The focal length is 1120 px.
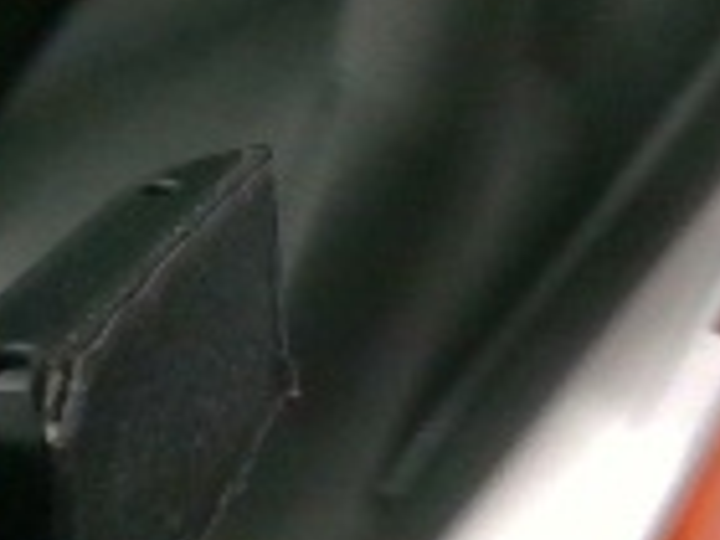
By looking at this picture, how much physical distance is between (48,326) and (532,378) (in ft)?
0.313

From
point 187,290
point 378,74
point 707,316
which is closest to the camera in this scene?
point 187,290

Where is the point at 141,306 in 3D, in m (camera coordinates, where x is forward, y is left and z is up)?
(0.078, 0.014, -0.002)

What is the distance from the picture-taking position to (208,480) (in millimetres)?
92

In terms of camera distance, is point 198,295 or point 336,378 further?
point 336,378

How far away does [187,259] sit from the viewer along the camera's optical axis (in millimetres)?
85

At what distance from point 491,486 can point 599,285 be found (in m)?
0.036

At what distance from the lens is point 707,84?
0.159 m

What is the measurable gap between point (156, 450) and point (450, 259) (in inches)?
2.93

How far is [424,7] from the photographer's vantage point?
0.144 meters

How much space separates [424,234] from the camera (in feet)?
0.487

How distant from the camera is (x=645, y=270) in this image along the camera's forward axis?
6.40 inches

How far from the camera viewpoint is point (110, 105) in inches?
7.93

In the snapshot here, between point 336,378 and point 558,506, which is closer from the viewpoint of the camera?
point 336,378

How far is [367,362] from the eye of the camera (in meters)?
0.151

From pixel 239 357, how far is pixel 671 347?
0.301 feet

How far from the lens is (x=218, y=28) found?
0.198 meters

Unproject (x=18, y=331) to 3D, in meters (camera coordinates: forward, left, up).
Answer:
(0.074, 0.020, -0.003)

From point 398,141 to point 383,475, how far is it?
46 mm

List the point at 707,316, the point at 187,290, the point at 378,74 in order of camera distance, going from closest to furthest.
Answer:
the point at 187,290 < the point at 378,74 < the point at 707,316

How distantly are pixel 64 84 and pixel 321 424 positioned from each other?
3.46 inches

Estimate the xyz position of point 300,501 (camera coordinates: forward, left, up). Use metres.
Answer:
(0.153, 0.007, -0.030)

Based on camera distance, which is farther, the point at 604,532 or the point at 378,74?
the point at 604,532
